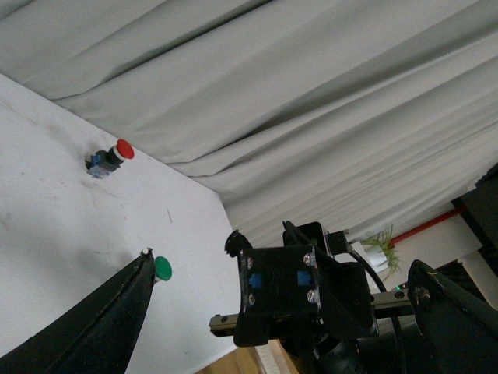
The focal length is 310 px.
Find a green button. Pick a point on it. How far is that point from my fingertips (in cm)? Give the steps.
Where the fingertips would meet: at (276, 256), depth ≈ 10.2 cm
Green button: at (163, 266), depth ≈ 46.1 cm
Forward = object depth - fingertip depth = 46.1 - 10.2 = 35.9 cm
Right of the fingertips ≈ -13.6 cm
Down from the fingertips ≈ 9.1 cm
Total distance = √(forward² + right² + down²) = √(35.9² + (-13.6)² + 9.1²) = 39.5 cm
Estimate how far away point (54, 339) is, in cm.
6.4
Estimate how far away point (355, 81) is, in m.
0.748
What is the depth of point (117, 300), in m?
0.077
